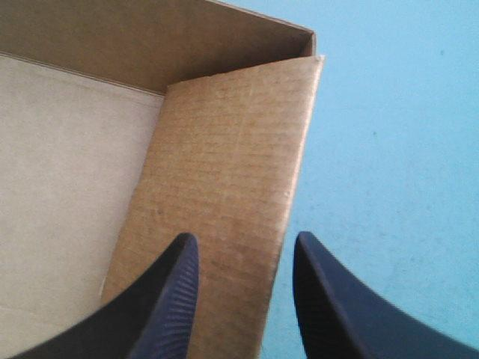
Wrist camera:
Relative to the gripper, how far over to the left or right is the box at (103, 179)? 3.3 inches to the left.
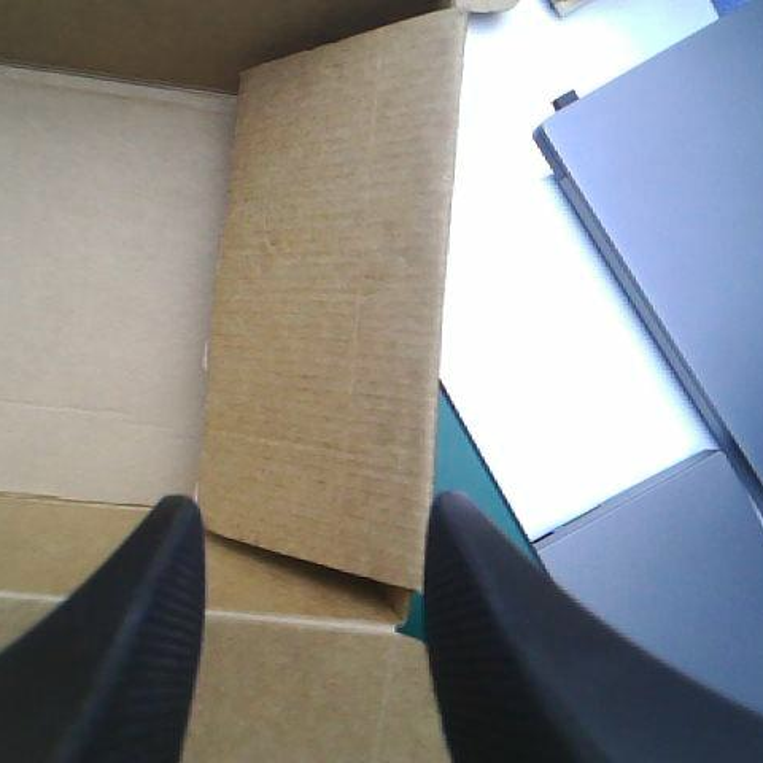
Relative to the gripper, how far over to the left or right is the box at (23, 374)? 4.5 inches to the left.
